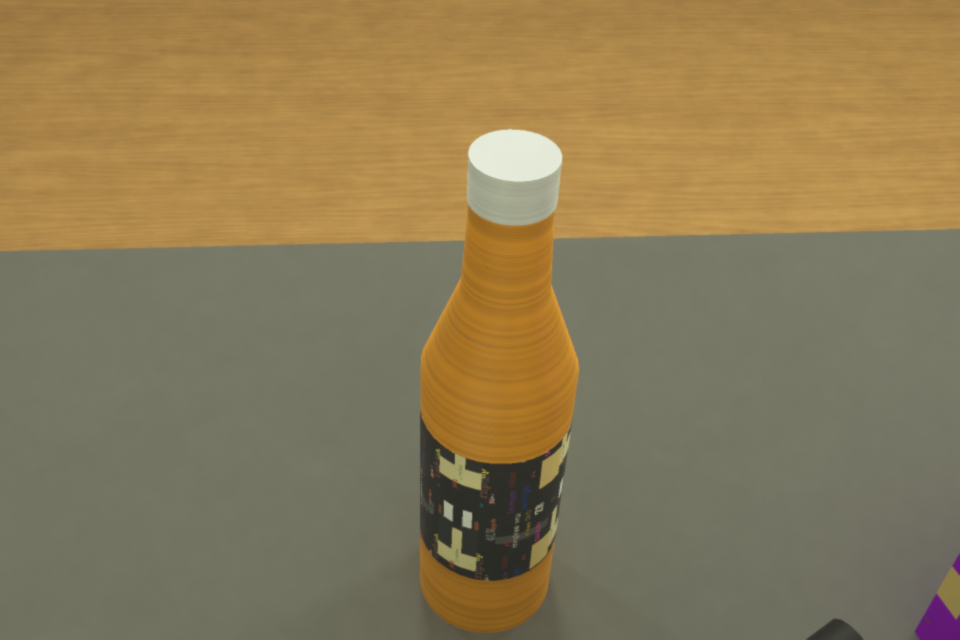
Please give distance of the bottle at (497, 397) from the spot at (472, 495).
2.1 inches
Give the range difference of the spot at (4, 65) relative to the bottle at (497, 397).
65.0 inches
How much more depth does the spot at (747, 58) have than the spot at (529, 475)?
69.6 inches
What distance separates the spot at (518, 500) from the camera?
16.1 inches
Distance of the spot at (641, 136) from the lens?
75.9 inches
Estimate how far from the lens the spot at (347, 355) is.
23.5 inches
What distance is the spot at (472, 495) from the camera at?
16.0 inches
